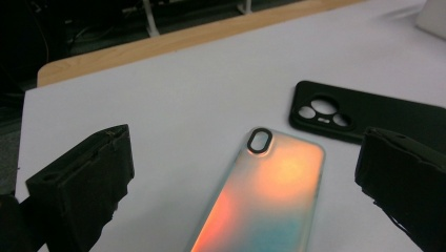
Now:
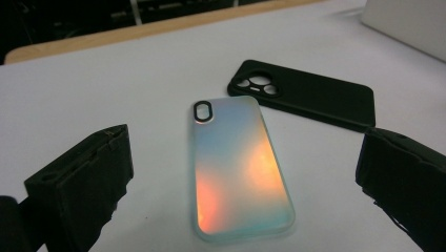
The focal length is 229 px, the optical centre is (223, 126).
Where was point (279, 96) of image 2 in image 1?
[353, 128]
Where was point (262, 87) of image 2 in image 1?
[331, 117]
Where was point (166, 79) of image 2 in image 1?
[217, 102]
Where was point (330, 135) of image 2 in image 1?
hidden
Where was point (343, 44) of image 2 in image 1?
[402, 55]
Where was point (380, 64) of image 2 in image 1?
out of view
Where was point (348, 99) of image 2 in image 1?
[431, 128]
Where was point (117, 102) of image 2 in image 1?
[168, 133]
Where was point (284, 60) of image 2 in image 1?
[342, 76]
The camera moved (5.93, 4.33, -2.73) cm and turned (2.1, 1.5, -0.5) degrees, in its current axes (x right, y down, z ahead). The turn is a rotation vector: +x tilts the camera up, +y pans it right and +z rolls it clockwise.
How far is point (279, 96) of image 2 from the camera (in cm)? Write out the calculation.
Same point in image 1: (353, 128)
Lens distortion: small
Without the rotation = (353, 128) rotated by (-2.1, -1.5, 0.5) degrees = (345, 137)
Parallax in x = 345 - 279 = 66 px
Pixels from centre = 345 - 223 = 122 px
Depth = (focal length * move right - pixels from centre * move ahead) / parallax = (229 * 5.93 - 122 * (-2.73)) / 66 = (1357.97 - (-333.06)) / 66 = 1691.03 / 66 = 25.6 cm
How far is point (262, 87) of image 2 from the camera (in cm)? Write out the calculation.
Same point in image 1: (331, 117)
Lens distortion: small
Without the rotation = (331, 117) rotated by (-2.1, -1.5, 0.5) degrees = (324, 126)
Parallax in x = 324 - 262 = 62 px
Pixels from centre = 324 - 223 = 101 px
Depth = (focal length * move right - pixels from centre * move ahead) / parallax = (229 * 5.93 - 101 * (-2.73)) / 62 = (1357.97 - (-275.73)) / 62 = 1633.7 / 62 = 26.4 cm
